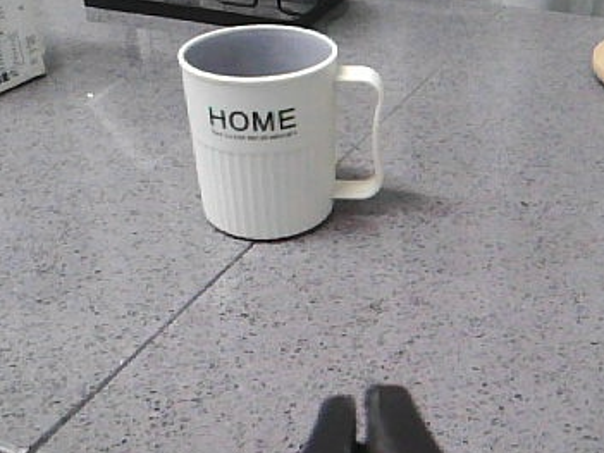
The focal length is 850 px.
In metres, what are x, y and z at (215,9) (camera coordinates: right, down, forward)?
(-0.080, -0.203, 0.799)

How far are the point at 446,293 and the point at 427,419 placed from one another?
89 millimetres

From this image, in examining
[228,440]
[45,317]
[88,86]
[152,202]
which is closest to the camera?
[228,440]

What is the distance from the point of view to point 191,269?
44.8 centimetres

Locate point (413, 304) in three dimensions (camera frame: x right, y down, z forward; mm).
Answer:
(55, 38, 415)

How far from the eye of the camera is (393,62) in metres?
0.687

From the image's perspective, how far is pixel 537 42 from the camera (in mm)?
719

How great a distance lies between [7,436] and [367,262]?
0.191 m

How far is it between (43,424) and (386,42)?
1.558ft

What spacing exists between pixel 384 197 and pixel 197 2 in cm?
39.8

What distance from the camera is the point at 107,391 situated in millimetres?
372

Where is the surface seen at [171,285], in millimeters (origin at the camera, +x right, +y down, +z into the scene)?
(-66, 30, 436)

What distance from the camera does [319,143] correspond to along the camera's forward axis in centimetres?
44.6

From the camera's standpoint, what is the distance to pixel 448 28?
0.753 meters

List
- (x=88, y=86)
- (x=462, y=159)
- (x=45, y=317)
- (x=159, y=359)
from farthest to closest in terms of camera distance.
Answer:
(x=88, y=86), (x=462, y=159), (x=45, y=317), (x=159, y=359)

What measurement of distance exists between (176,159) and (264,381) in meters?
0.223

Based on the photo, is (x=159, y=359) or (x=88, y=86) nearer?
(x=159, y=359)

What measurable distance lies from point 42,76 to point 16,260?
25.8 cm

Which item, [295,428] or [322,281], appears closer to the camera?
[295,428]

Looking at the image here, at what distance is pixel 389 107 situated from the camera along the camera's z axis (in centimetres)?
61.3

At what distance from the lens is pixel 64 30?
2.520 ft

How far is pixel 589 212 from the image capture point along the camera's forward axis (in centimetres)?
48.3

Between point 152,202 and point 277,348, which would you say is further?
point 152,202
